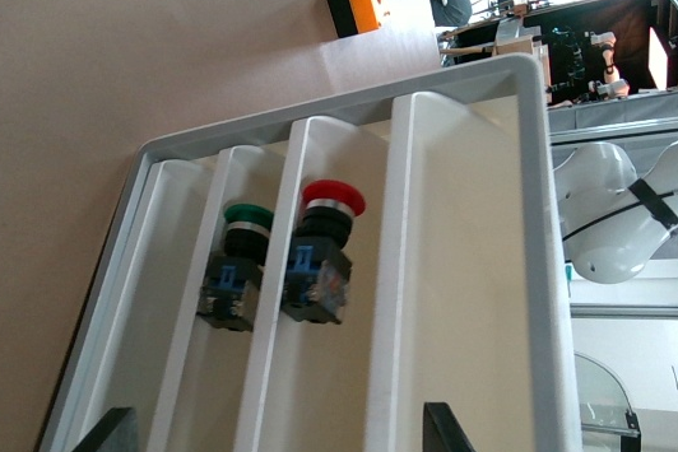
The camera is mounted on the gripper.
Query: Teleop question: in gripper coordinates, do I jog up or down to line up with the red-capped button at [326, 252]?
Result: up
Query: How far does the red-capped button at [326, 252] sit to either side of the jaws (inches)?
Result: right by 0.7
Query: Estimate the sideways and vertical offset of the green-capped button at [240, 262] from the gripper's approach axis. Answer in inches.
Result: left by 1.4, then up by 1.2
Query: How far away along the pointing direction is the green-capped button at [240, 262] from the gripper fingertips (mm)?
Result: 140
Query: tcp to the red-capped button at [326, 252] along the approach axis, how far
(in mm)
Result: 101
